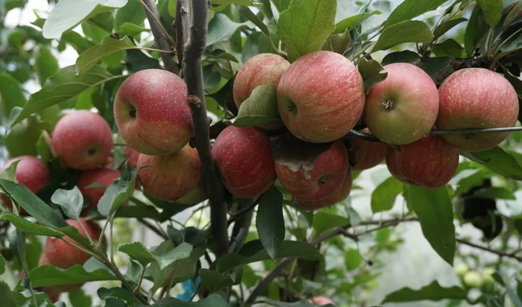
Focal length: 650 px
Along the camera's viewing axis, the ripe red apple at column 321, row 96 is forty-eight centimetres out.
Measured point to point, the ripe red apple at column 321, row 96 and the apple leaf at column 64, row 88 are twenty-six centimetres apart.
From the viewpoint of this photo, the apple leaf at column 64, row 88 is sixty centimetres away.
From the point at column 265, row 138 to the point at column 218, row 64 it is eleven centimetres.
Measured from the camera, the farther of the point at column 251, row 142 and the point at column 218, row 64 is the point at column 218, row 64.
